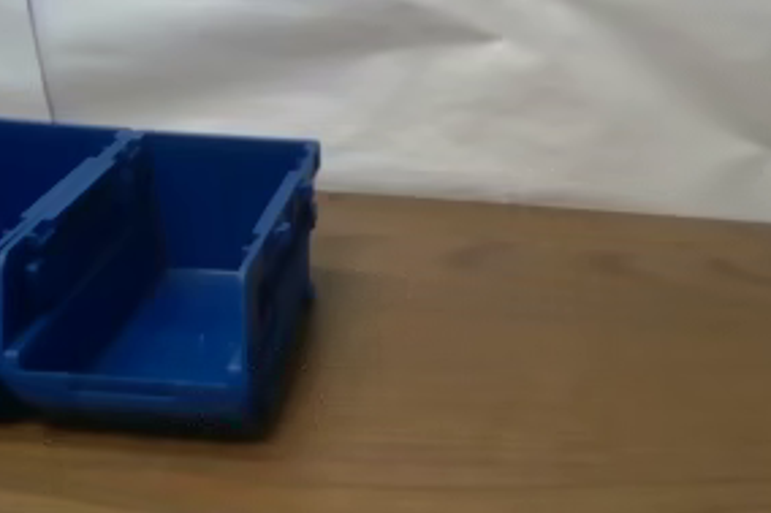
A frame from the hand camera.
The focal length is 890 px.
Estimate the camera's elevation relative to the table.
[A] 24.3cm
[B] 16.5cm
A
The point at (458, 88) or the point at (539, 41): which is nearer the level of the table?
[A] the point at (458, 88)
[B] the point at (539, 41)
A
